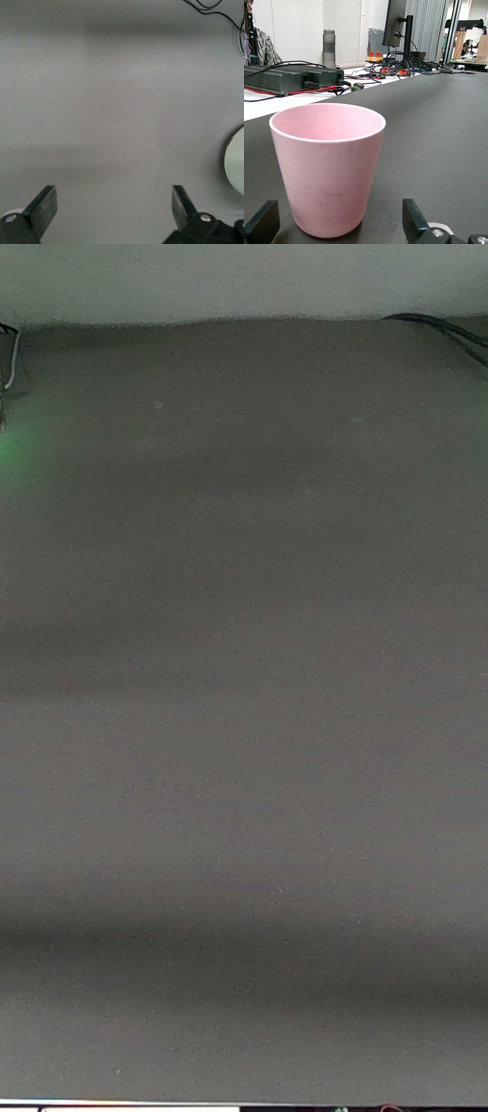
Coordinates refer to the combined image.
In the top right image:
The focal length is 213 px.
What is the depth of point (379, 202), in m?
0.19
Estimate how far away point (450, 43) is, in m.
1.61
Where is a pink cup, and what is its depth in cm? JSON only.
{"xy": [326, 164], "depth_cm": 11.5}
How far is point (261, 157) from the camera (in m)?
0.25
